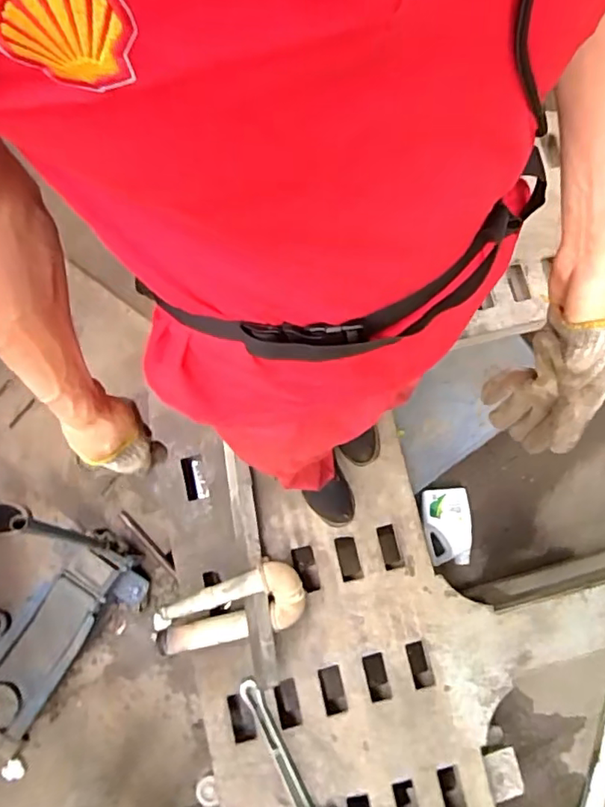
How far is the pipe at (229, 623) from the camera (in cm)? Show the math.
Edges: (159, 648), (302, 583)
Physical span: about 36.0 cm
Span in the image = sqrt((302 - 159)^2 + (648 - 583)^2) = 157 px
Focal length: about 560 px
Distance from the camera = focal length * physical span / span in the image = 560 * 36.0 / 157 = 128.4 cm
